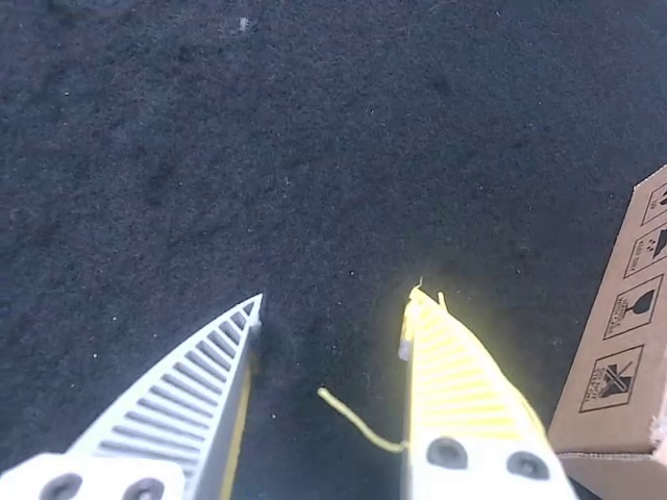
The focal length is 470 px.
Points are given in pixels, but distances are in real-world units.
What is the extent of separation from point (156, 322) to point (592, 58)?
0.269 metres

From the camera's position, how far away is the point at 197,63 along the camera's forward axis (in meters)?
0.222

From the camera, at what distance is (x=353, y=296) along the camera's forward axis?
0.183 metres

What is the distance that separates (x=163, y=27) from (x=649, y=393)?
24.4 cm

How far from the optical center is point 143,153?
0.640 ft

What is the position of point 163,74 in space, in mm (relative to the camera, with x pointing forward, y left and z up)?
(215, 71, 76)

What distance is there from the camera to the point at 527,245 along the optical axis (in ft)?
0.679

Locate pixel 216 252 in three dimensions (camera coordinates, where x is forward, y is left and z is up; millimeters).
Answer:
(182, 40, -4)

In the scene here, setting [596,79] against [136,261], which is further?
[596,79]

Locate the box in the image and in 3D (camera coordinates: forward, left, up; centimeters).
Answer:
[625, 333], at (16.5, -10.6, -3.2)

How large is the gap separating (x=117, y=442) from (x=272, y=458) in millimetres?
84

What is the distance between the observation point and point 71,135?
7.61 inches

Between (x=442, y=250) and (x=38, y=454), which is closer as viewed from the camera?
(x=38, y=454)

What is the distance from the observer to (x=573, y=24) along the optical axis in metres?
0.279

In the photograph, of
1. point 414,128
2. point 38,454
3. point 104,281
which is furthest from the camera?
point 414,128

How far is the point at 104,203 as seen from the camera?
18.3cm

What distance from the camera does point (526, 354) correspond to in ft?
0.606

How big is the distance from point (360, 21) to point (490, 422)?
0.224 meters
